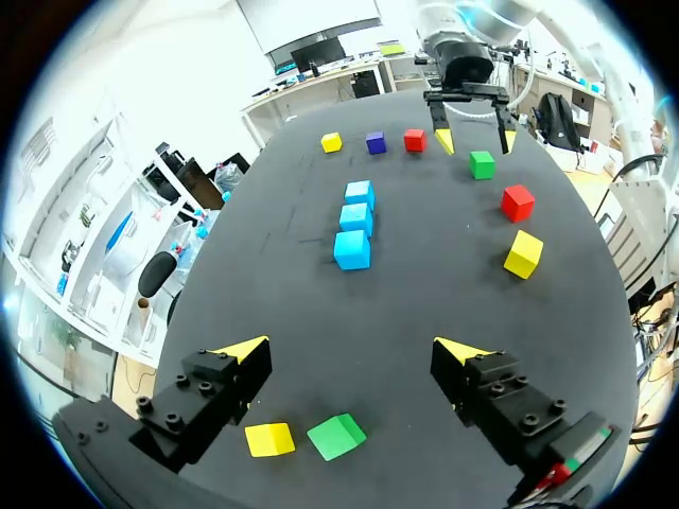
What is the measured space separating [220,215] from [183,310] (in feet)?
0.730

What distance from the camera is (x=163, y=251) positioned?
849 millimetres

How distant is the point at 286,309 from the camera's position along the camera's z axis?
0.238 meters

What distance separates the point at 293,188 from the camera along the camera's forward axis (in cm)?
37.9

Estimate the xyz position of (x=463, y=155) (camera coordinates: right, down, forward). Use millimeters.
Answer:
(184, -170, 302)

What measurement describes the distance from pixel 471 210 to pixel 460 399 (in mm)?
232

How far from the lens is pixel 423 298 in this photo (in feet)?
0.653

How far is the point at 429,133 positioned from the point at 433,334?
1.236 feet

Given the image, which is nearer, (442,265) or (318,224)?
(442,265)

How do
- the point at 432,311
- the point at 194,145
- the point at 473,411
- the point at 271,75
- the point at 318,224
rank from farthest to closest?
the point at 271,75, the point at 194,145, the point at 318,224, the point at 432,311, the point at 473,411

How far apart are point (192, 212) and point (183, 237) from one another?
0.264 m

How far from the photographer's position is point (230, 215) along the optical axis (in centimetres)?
40.2

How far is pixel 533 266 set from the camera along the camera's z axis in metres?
0.154

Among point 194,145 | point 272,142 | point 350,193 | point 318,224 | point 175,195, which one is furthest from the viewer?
point 194,145

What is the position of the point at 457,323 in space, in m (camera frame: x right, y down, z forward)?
(0.095, 0.057, 0.175)

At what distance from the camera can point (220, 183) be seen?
174.4cm

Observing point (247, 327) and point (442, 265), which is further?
point (247, 327)

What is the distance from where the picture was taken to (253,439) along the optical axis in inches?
5.22

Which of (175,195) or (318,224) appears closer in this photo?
(318,224)

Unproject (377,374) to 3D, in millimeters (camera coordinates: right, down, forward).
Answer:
(23, 99, 172)

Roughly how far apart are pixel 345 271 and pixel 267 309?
10.2 cm

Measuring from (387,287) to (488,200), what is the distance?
17.4cm

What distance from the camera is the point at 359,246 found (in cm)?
22.0
